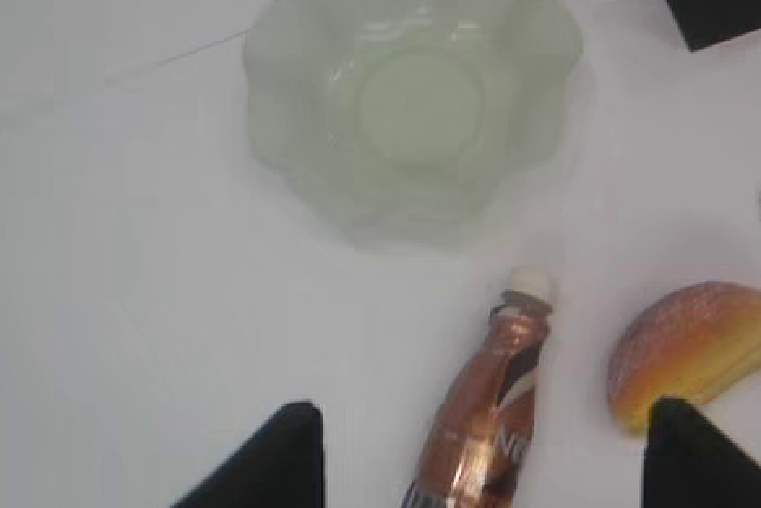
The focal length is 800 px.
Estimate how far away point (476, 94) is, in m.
0.552
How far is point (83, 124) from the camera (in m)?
0.572
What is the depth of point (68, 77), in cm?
58.4
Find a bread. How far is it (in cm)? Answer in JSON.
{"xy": [708, 335], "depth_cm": 43.7}
